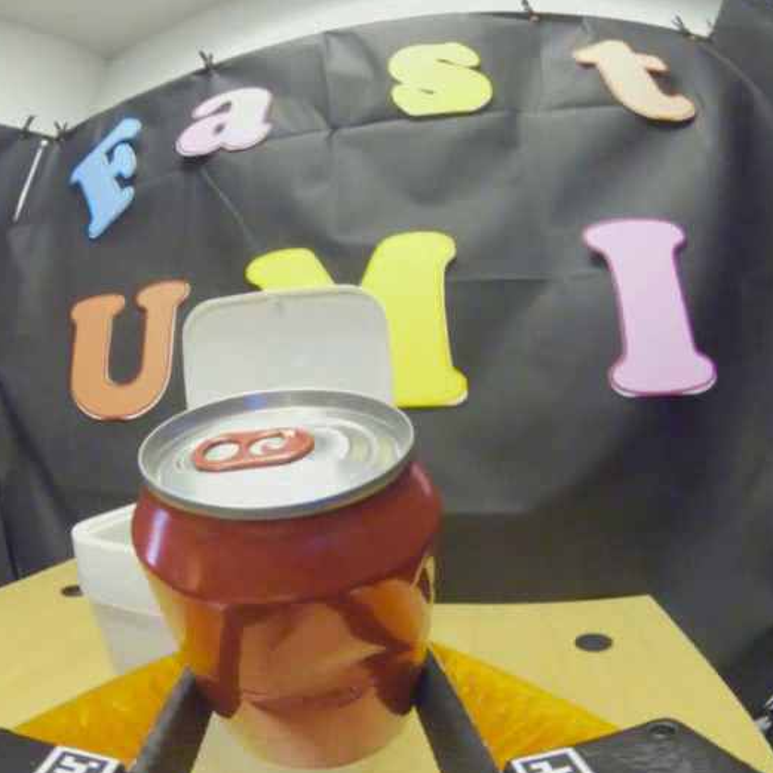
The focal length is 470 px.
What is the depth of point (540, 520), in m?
0.632
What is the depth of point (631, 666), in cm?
43.5
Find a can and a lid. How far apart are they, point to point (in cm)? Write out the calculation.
Can: pixel (285, 524), depth ~ 7.6 cm
Lid: pixel (278, 453), depth ~ 8.8 cm
Gap in the image plane ~ 1.3 cm
Depth gap = 8.8 - 7.6 = 1.2 cm
Distance = sqrt(gap in the image plane**2 + depth gap**2) = sqrt(1.3**2 + 1.2**2) = 1.8 cm
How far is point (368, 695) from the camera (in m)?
0.098
